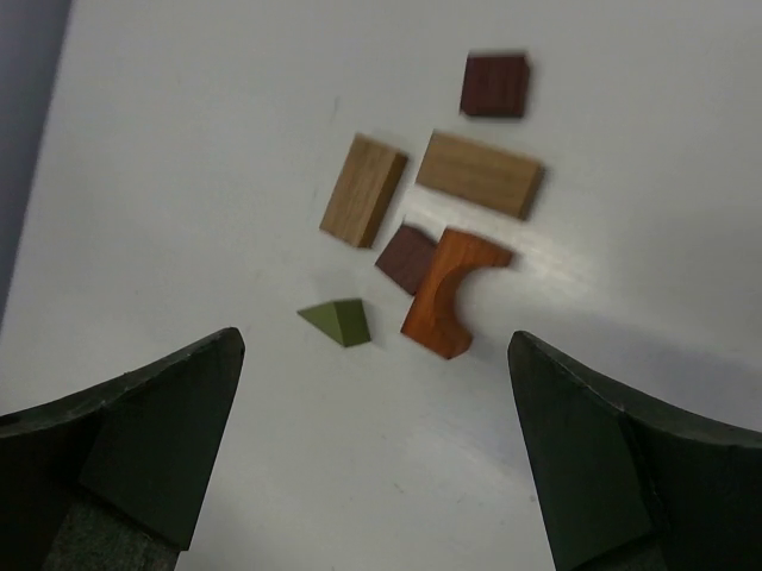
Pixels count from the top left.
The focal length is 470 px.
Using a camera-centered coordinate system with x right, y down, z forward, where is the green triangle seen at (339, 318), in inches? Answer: (-1.1, 0.8, 10.1)
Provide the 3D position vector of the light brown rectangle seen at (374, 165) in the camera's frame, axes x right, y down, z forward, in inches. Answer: (-0.4, -2.5, 10.2)
